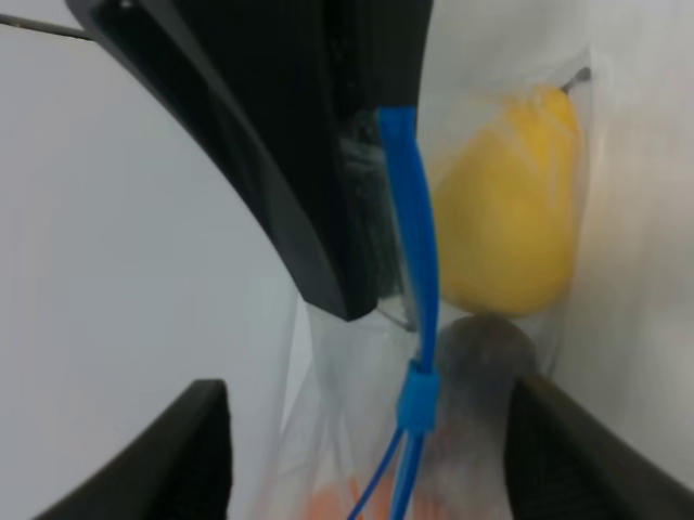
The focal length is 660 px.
nearest pick (the yellow fruit at pixel (510, 216), the spot at pixel (22, 190)):
yellow fruit at pixel (510, 216)
more remote of the spot at pixel (177, 90) and the spot at pixel (588, 202):
spot at pixel (588, 202)
the spot at pixel (59, 146) z distance from camera (centimetres):
40
depth at the spot at pixel (441, 48) (centimetres):
32
the spot at pixel (71, 109) distance from lens (centimetres):
40
estimated 3D distance, the yellow fruit at pixel (510, 216) to the spot at pixel (59, 146) (centimetres):
31
the spot at pixel (153, 127) distance to camera (centimetres):
43
